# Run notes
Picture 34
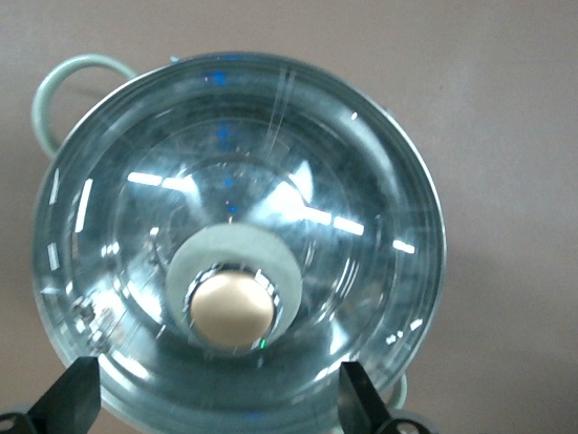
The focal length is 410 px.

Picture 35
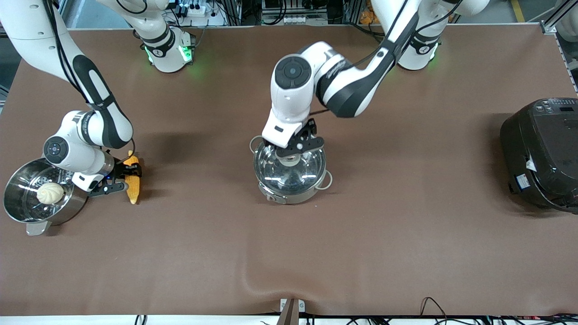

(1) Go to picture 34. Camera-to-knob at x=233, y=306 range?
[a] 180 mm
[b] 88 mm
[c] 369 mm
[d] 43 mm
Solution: a
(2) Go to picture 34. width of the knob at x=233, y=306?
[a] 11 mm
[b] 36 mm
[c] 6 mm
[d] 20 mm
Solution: b
